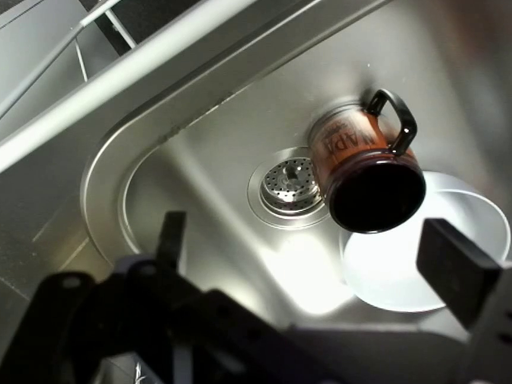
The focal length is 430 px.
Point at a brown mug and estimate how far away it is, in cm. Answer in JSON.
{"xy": [368, 173], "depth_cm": 38.9}
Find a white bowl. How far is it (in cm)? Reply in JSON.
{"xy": [387, 282], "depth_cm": 53.4}
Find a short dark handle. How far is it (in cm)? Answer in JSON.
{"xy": [400, 145], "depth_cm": 38.2}
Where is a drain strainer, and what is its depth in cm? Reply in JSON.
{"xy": [289, 191], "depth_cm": 49.5}
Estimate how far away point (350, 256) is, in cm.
52.4
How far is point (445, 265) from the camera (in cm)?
14.1
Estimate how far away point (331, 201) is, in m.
0.409
